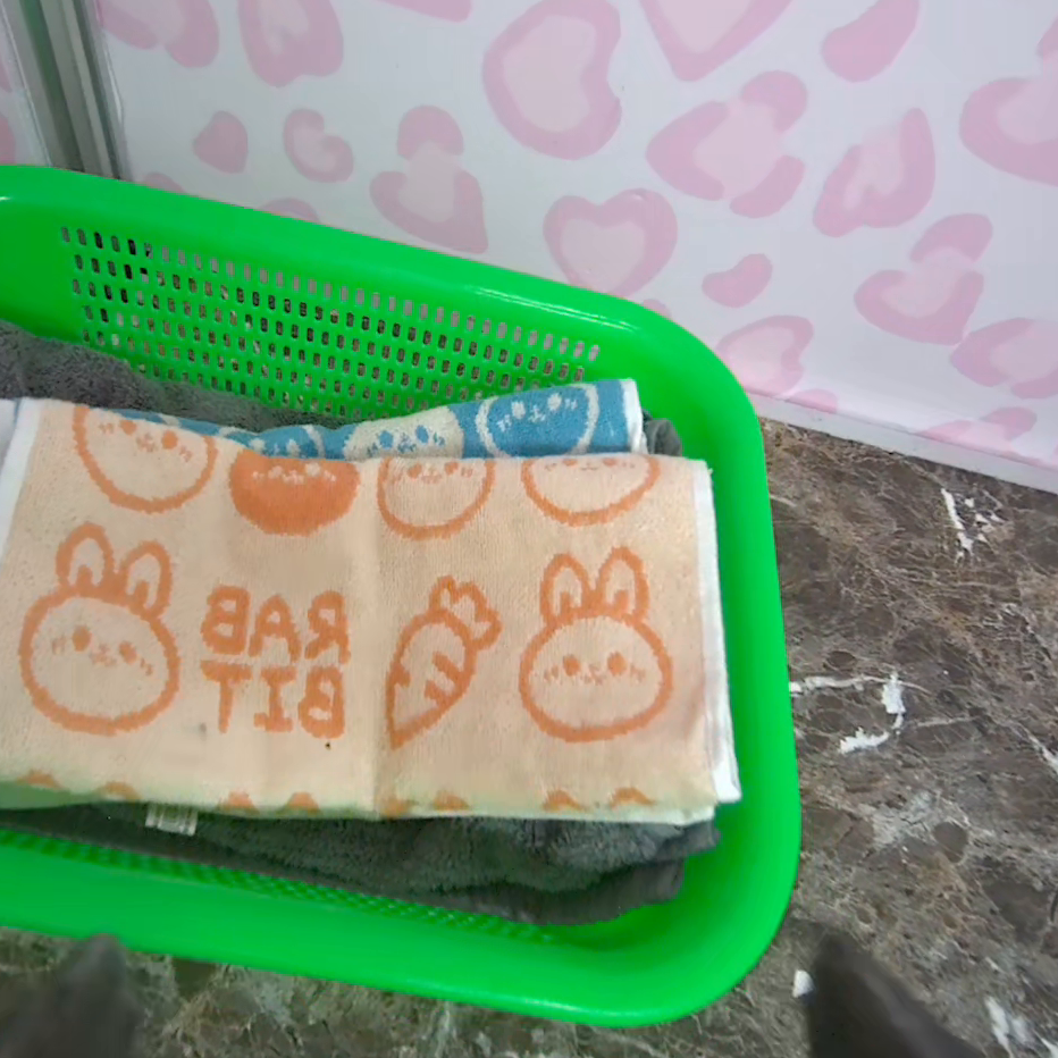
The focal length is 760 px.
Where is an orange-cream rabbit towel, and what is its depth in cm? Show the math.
Position in the image: (288, 637)
Opposite edges: (327, 813), (359, 462)
Apparent size = √((359 - 327)² + (813 - 462)²) = 352 px
Actual size ≈ 12.1 cm
Depth = focal length · actual size / apparent size = 760 · 12.1 / 352 = 26.1 cm
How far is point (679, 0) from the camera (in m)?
0.334
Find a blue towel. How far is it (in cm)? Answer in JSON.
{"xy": [576, 419], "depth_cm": 30.5}
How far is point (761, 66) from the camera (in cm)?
34.9
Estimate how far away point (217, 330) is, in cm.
36.1
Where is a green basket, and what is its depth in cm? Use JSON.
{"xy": [319, 320], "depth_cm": 35.2}
